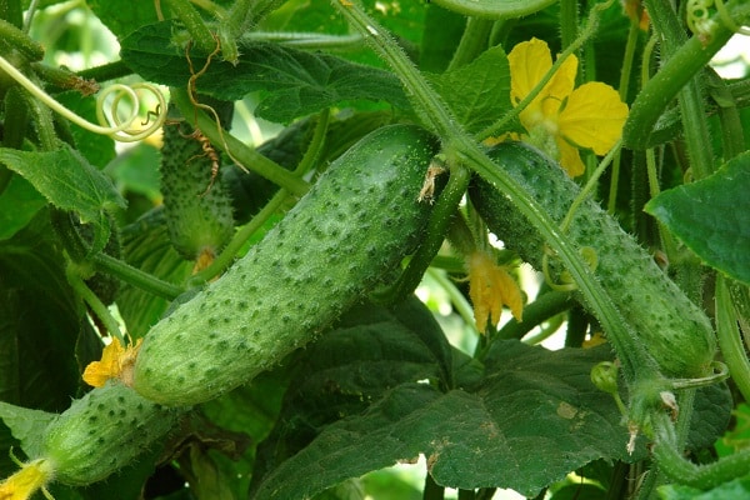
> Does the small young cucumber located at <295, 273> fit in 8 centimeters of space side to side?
Yes.
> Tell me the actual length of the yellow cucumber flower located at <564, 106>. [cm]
Approximately 4.6 centimeters.
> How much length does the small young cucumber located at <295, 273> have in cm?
It's 11.2 centimeters long.
